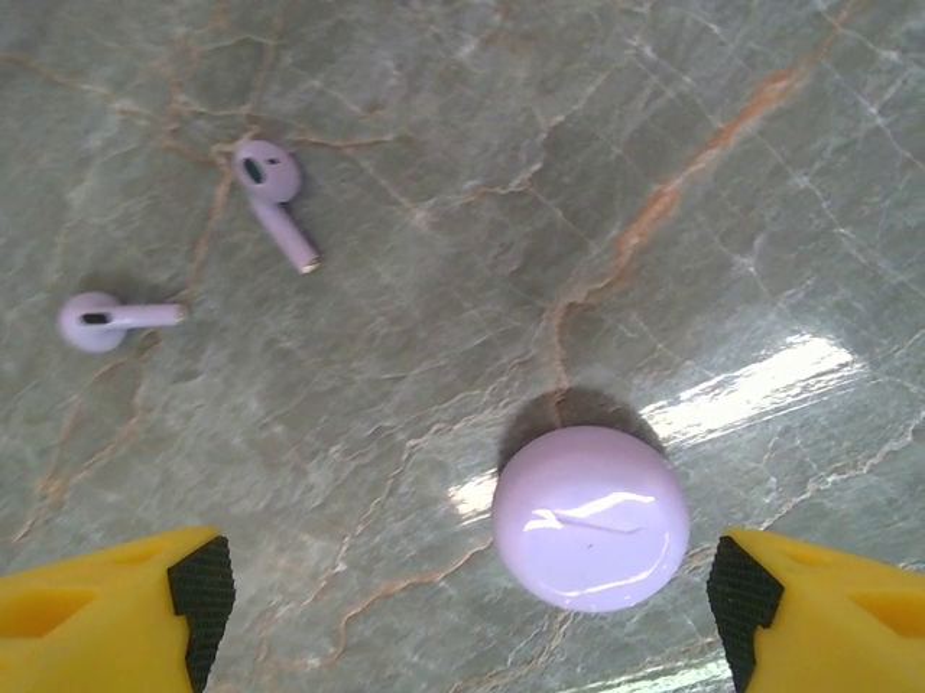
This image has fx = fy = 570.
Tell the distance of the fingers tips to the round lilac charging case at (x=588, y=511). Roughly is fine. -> 2in
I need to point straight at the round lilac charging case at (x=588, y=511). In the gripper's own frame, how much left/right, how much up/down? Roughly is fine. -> 1in to the right / 1in down
